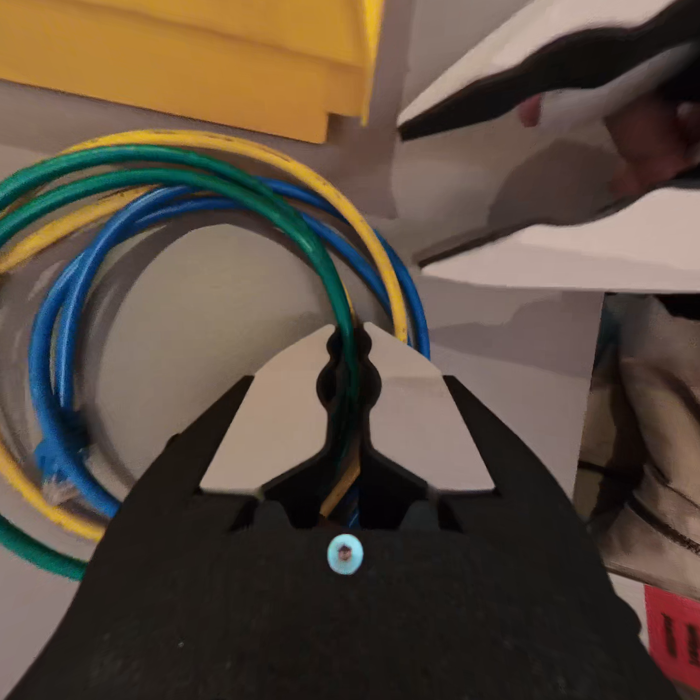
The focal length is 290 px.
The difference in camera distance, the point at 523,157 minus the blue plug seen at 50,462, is 3.5 cm.
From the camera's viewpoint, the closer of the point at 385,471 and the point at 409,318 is the point at 385,471.
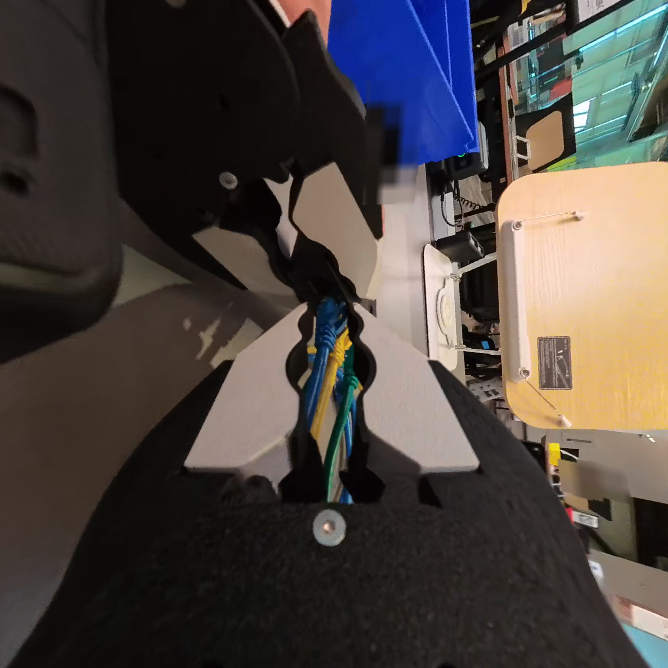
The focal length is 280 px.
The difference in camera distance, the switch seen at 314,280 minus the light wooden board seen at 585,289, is -22.1 cm.
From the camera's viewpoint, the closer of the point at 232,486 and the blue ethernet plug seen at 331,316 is the point at 232,486.
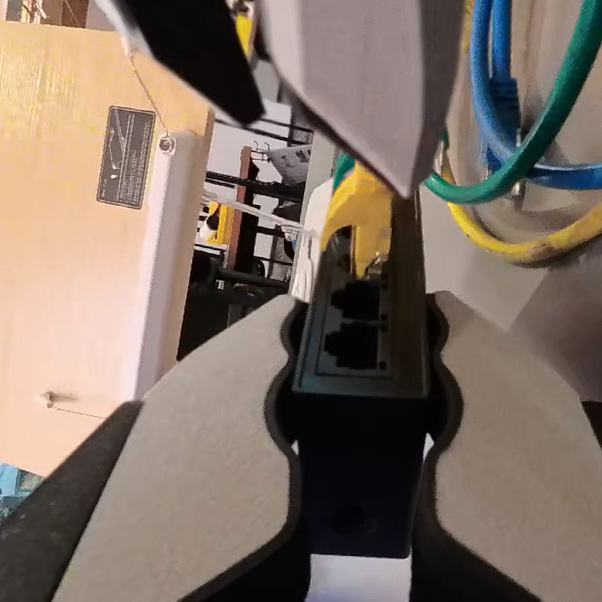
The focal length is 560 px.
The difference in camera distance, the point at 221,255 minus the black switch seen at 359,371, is 215.6 cm.
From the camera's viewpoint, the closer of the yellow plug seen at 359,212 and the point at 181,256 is the yellow plug seen at 359,212.
